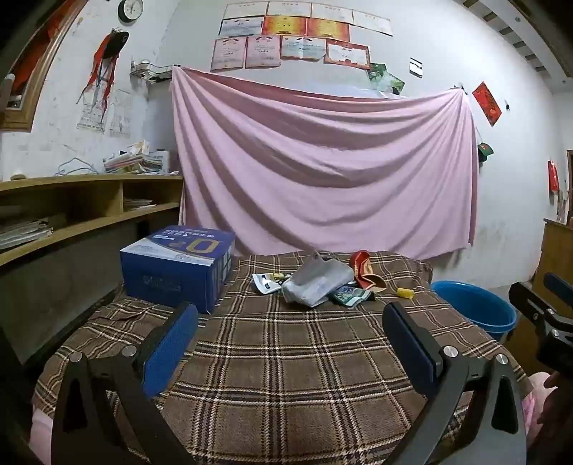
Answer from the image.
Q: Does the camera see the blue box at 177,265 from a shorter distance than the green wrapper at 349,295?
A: Yes.
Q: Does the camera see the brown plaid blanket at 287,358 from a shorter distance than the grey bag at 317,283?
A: Yes.
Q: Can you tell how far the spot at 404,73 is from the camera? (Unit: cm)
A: About 93.9cm.
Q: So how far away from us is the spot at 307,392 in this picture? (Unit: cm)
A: About 15.3cm.
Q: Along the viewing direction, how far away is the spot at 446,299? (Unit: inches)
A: About 19.2in.
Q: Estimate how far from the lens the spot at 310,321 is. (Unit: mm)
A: About 265mm.
